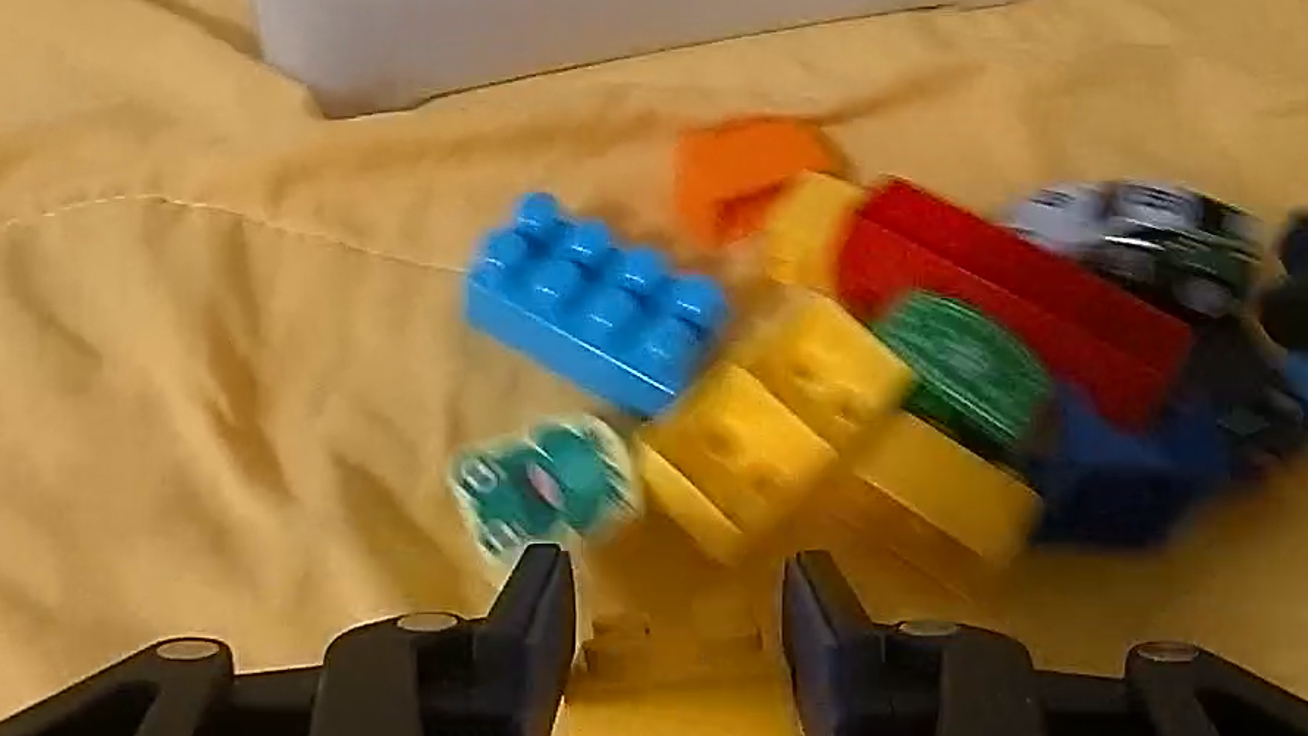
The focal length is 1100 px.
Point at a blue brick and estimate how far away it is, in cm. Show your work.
Position in the image: (598, 301)
Endpoints: (483, 243), (700, 367)
Span in pixels = √((700 - 483)² + (367 - 243)²) = 250 px
Real span ≈ 4.7 cm
Depth = focal length · real span / span in pixels = 1100 · 4.7 / 250 = 20.7 cm
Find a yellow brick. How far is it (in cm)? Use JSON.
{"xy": [686, 720], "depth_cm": 14.7}
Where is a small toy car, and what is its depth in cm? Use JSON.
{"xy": [1132, 229], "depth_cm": 22.6}
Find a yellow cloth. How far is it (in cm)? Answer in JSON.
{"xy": [15, 318], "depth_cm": 20.5}
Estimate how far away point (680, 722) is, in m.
0.147
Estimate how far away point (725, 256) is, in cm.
23.6
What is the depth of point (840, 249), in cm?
22.2
